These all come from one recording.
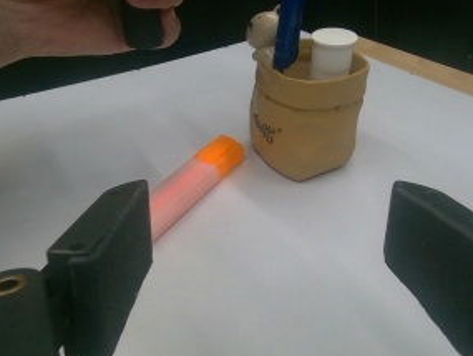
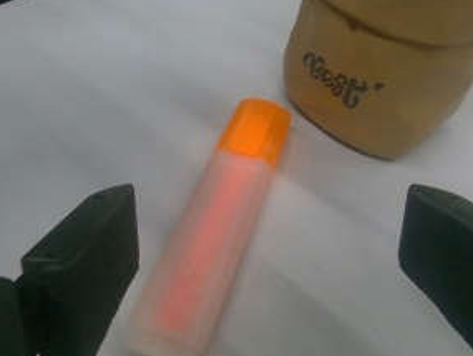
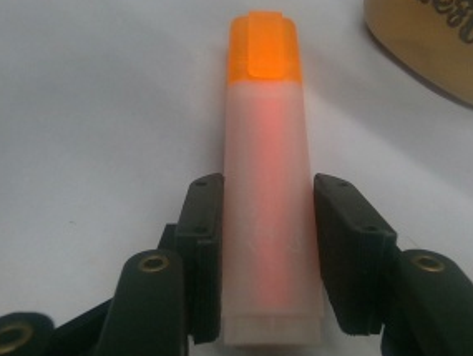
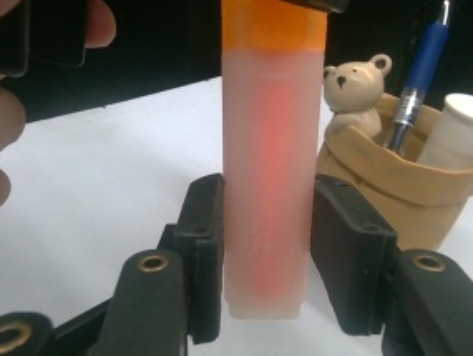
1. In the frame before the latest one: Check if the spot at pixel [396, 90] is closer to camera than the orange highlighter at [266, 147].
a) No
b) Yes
a
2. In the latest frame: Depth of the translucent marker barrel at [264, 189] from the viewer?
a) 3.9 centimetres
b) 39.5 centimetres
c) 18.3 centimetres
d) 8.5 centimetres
d
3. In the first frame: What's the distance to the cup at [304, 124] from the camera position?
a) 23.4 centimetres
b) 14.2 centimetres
a
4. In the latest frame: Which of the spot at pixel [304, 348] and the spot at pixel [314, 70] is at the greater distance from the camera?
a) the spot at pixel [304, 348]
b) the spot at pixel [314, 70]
a
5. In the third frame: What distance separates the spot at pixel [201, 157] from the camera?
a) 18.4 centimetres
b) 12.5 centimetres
b
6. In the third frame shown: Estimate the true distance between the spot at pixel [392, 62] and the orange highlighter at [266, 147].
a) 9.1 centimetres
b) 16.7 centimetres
a
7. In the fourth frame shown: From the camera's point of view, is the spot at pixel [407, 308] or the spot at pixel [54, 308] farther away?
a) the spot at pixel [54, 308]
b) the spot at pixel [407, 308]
a
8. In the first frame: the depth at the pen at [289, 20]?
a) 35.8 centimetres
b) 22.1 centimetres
b
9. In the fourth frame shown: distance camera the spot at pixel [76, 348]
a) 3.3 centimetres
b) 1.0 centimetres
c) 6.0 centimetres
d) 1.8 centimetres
c
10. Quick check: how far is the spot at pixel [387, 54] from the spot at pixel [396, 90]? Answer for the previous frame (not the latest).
2.1 centimetres.
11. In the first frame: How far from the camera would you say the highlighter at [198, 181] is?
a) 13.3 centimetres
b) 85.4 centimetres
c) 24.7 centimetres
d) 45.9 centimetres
c
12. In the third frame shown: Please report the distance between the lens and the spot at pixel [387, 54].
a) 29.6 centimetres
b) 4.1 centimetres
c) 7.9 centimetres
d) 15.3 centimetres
d
